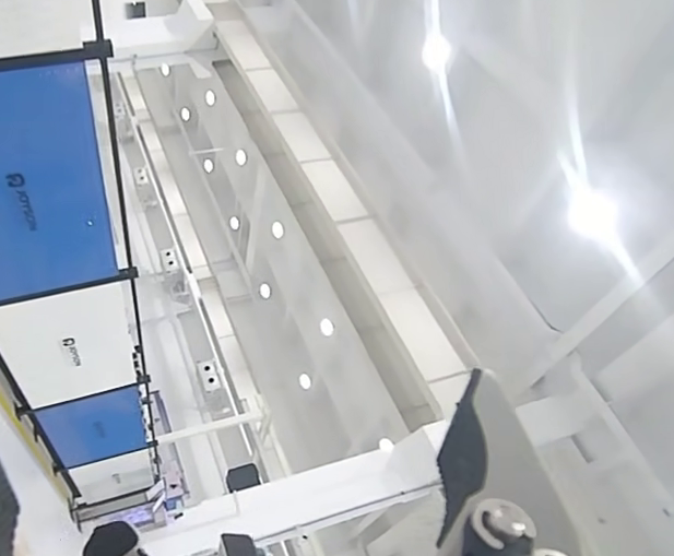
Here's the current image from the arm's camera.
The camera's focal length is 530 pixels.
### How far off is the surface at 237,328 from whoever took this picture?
About 761.3 cm from the camera.

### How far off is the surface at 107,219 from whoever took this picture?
About 283.7 cm from the camera.

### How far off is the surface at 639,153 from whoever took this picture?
About 432.9 cm from the camera.

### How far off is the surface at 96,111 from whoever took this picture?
About 238.5 cm from the camera.

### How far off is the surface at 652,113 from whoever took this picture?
About 417.3 cm from the camera.

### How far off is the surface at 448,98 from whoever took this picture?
About 546.1 cm from the camera.

